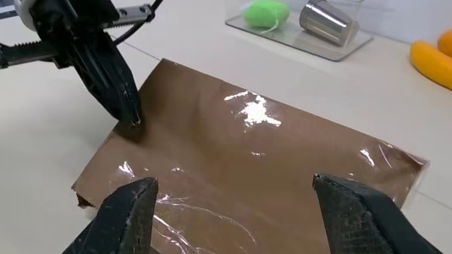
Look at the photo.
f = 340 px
Question: Report the vector from the camera to the green ball as three numbers in centimetres, with axes x right, y down, z forward.
Answer: (11.8, -25.7, 59.8)

Question: so where's the metal cup relative to the camera? x, y, z please, in centimetres, axes x right, y down, z forward.
Answer: (20.9, -23.9, 57.8)

